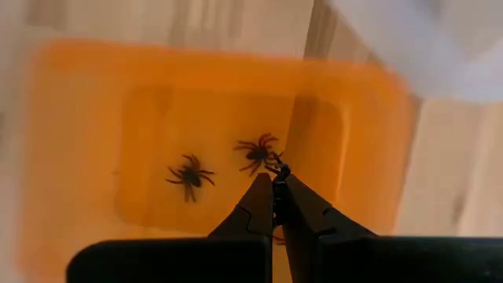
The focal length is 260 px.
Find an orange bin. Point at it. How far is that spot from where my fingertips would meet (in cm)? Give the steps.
Where the fingertips would meet: pixel (281, 184), depth ~ 10.9 cm
Orange bin: pixel (78, 125), depth ~ 19.1 cm
Forward = object depth - fingertip depth = 19.1 - 10.9 = 8.2 cm
Right of the fingertips ~ -14.4 cm
Down from the fingertips ~ -3.1 cm
Distance = sqrt(forward**2 + right**2 + down**2) = sqrt(8.2**2 + (-14.4)**2 + (-3.1)**2) = 16.9 cm
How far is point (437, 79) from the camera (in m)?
0.173
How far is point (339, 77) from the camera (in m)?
0.177
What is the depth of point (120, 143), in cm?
18.9
